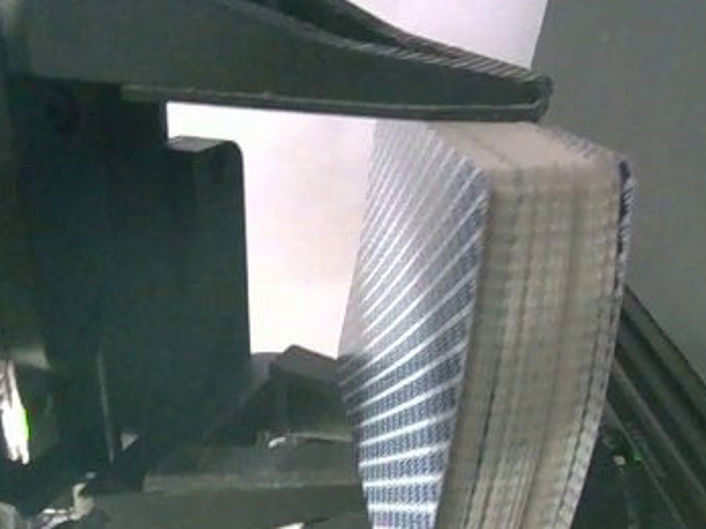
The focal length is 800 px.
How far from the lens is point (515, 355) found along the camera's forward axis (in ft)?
0.29

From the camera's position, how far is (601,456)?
13.69 inches

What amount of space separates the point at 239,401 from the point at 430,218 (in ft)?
0.27

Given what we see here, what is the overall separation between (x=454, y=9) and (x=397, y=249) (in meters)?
0.46

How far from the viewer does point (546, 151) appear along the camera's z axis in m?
0.09

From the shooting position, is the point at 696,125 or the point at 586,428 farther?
the point at 696,125

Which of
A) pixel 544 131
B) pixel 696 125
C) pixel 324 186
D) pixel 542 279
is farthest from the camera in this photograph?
pixel 324 186

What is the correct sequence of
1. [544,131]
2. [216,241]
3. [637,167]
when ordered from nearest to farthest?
[544,131] → [216,241] → [637,167]

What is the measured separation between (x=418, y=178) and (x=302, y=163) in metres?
0.49

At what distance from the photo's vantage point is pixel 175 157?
158mm

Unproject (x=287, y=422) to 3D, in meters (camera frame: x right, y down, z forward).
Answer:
(-0.014, 0.036, 0.180)

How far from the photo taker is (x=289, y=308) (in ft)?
2.21

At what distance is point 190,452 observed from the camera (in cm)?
15.3

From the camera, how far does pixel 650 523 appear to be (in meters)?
0.33

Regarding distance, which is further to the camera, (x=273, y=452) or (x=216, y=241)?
(x=216, y=241)

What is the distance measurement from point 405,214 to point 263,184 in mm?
497

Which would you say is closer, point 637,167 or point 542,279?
point 542,279

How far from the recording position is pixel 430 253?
0.11 meters

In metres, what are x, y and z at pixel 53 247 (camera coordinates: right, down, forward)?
(-0.049, -0.003, 0.134)

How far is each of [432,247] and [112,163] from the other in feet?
0.22

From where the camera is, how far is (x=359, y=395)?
0.15 metres

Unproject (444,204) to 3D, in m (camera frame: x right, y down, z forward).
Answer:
(0.012, -0.008, 0.101)

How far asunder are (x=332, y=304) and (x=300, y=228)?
0.257 ft
